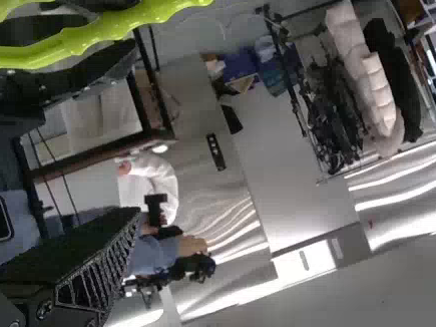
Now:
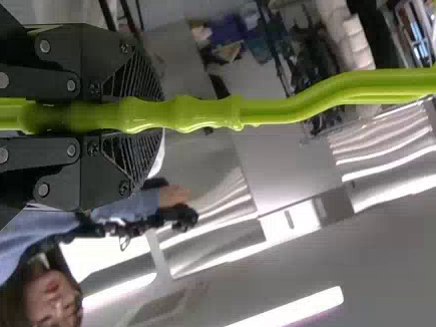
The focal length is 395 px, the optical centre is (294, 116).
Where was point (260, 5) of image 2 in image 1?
[276, 40]
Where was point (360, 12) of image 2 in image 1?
[379, 50]
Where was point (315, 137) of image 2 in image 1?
[332, 177]
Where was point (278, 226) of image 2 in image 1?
[292, 266]
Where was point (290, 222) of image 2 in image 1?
[304, 263]
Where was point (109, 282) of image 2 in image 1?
[115, 319]
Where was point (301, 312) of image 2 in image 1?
out of view
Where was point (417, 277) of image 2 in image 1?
out of view
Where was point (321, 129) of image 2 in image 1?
[338, 169]
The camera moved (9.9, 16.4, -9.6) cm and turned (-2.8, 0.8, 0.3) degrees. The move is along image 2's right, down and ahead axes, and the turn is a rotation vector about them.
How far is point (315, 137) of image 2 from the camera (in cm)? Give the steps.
In image 1: (332, 177)
Lens distortion: small
Corrected for the turn = (332, 177) rotated by (2.8, -0.8, -0.3) degrees = (326, 157)
Parallax in y = 157 - 137 = 20 px
Pixels from centre = 157 - 116 = 41 px
Depth = (focal length * move down - pixels from centre * move ahead) / parallax = (395 * 16.4 - 41 * (-9.6)) / 20 = (6478 - (-393.6)) / 20 = 6871.6 / 20 = 343.6 cm
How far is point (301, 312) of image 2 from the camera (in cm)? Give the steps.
In image 1: out of view, so can't triangulate
Depth: about 289.1 cm
